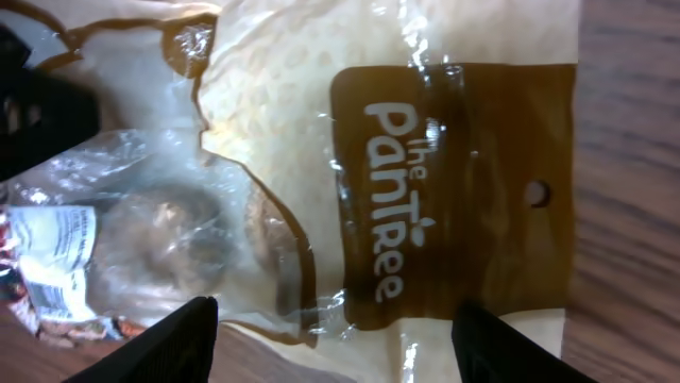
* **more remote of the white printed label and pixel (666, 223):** The white printed label.
